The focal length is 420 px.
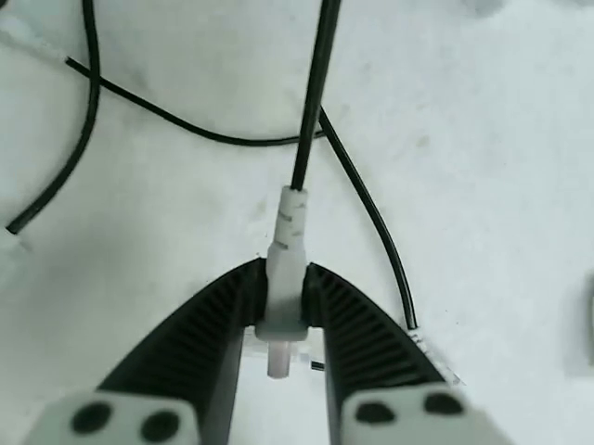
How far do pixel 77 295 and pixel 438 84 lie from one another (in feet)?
0.66

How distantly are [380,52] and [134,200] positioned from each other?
0.14 meters

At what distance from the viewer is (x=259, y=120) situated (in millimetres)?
198

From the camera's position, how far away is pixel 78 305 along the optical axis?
0.673 ft

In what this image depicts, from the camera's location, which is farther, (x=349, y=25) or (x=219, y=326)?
(x=349, y=25)

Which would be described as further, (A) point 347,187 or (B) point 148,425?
(A) point 347,187

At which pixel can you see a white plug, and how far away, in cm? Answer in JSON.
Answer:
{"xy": [288, 263], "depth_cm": 12.5}

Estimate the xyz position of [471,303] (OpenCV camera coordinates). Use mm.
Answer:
(85, 42, 217)

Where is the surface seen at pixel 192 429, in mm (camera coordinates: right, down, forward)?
(-19, 35, 71)

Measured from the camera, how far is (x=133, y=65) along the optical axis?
0.19 metres

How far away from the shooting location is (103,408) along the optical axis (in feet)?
0.24

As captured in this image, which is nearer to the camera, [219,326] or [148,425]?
[148,425]

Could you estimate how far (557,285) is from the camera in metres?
0.22

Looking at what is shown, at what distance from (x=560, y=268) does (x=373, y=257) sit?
98 millimetres

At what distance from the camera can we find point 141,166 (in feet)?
0.65

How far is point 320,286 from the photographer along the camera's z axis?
0.12m

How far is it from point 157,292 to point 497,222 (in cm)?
17.4

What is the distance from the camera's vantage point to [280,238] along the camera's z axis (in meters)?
0.12
